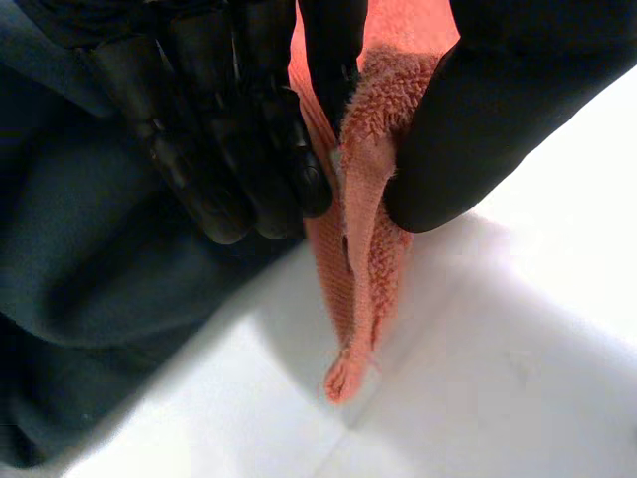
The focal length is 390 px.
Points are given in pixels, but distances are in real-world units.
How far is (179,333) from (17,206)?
7.6cm

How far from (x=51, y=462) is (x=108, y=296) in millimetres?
92

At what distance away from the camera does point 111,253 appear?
13.6cm

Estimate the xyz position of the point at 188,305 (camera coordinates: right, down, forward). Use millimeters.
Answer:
(-50, 24, 148)

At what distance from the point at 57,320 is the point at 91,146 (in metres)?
0.057

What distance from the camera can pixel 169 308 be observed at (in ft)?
0.472

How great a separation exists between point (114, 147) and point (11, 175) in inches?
1.17

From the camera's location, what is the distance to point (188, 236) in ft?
0.481

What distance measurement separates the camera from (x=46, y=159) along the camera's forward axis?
0.394ft

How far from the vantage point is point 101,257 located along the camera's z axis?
0.436ft

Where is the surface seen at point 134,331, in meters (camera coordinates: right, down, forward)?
(-0.066, 0.032, 0.139)

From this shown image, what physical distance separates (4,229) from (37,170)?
0.066ft

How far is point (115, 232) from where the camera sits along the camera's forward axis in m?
0.134

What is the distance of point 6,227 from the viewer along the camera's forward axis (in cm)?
11.7

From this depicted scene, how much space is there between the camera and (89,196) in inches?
4.91

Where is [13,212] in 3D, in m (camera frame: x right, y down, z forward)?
(-0.093, -0.009, 0.118)

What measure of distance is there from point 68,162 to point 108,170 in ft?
0.038

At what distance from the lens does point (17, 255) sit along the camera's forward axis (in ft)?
0.387
